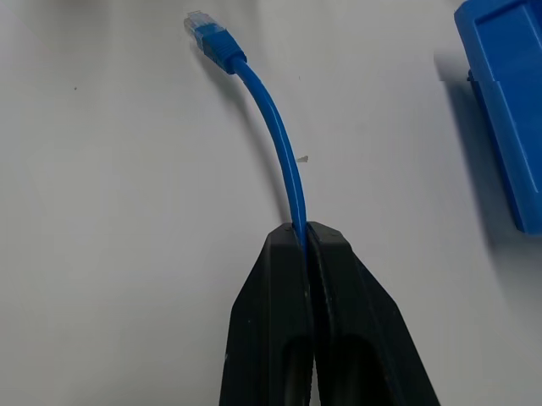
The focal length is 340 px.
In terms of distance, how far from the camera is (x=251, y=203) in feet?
0.432

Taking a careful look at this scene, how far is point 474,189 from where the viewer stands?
16.7cm

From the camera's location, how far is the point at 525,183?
128 millimetres

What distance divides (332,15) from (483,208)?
0.136 m

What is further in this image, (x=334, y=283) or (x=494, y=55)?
(x=494, y=55)

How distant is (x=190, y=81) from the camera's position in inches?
5.90

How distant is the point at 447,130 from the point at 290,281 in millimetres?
156

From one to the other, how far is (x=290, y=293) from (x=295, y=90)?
122 millimetres

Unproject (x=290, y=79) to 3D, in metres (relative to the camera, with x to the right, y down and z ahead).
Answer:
(0.012, -0.061, 0.165)

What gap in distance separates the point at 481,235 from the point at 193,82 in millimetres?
152

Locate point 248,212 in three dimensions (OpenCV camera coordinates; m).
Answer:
(-0.007, 0.004, 0.130)

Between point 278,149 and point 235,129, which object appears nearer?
point 278,149

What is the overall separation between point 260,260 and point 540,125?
0.131 meters

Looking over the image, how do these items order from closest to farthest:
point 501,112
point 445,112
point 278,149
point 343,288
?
point 343,288
point 278,149
point 501,112
point 445,112

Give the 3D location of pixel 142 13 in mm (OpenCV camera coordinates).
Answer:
(-60, -92, 159)

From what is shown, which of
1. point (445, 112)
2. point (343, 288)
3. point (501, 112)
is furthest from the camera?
point (445, 112)

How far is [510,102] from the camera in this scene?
0.140 metres

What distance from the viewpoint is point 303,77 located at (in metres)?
0.168

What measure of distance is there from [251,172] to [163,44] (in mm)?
77

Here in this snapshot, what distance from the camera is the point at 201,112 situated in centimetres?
14.4

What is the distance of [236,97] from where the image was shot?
0.152m

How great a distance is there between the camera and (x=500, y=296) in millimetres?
147

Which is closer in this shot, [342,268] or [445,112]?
[342,268]
